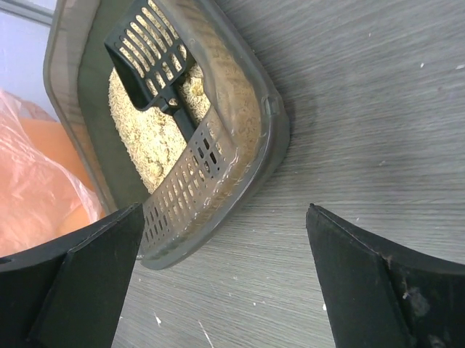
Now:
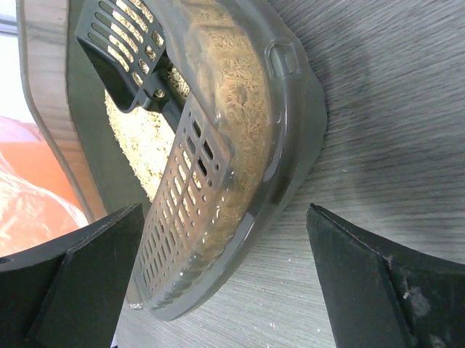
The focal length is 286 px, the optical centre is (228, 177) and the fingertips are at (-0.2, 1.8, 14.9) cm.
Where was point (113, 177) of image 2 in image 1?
[113, 159]
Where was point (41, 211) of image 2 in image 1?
[49, 180]
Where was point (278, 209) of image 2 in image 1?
[250, 195]
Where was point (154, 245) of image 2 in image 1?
[151, 219]
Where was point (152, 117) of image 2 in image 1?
[158, 117]
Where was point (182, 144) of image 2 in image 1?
[193, 150]
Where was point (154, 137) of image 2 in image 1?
[158, 132]
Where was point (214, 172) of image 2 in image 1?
[216, 172]
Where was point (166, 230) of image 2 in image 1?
[164, 211]
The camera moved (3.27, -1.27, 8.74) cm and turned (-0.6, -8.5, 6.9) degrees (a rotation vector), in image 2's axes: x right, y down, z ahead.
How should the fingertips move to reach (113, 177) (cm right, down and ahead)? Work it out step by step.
In image 1: (113, 159)
Lens distortion: small
Without the rotation = (113, 159) rotated by (0.6, 8.5, -6.9) degrees = (158, 168)
Parallax in x = 158 - 113 = 45 px
Pixels from centre = 158 - 228 = -70 px
Depth = (focal length * move right - pixels from centre * move ahead) / parallax = (286 * 3.27 - (-70) * 8.74) / 45 = (935.22 - (-611.8)) / 45 = 1547.02 / 45 = 34.4 cm
Right of the camera = (x - centre x) * depth / focal length = (113 - 228) * 34.4 / 286 = -13.8 cm
Down from the camera = (y - centre y) * depth / focal length = (177 - 177) * 34.4 / 286 = 0.0 cm
Offset = (right, down, depth) - fingertips = (-13.8, 0.0, 34.4) - (-0.2, 1.8, 14.9) = (-13.6, -1.8, 19.5) cm
Between the fingers? no
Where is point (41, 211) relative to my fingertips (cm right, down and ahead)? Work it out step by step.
In image 1: (49, 180)
Lens distortion: small
Without the rotation = (49, 180) rotated by (0.6, 8.5, -6.9) degrees = (105, 194)
Parallax in x = 105 - 41 = 64 px
Pixels from centre = 105 - 228 = -123 px
Depth = (focal length * move right - pixels from centre * move ahead) / parallax = (286 * 3.27 - (-123) * 8.74) / 64 = (935.22 - (-1075.02)) / 64 = 2010.24 / 64 = 31.4 cm
Right of the camera: about -20.9 cm
Down from the camera: about 3.8 cm
Offset = (right, down, depth) - fingertips = (-20.9, 3.8, 31.4) - (-0.2, 1.8, 14.9) = (-20.7, 2.0, 16.5) cm
Between the fingers? no
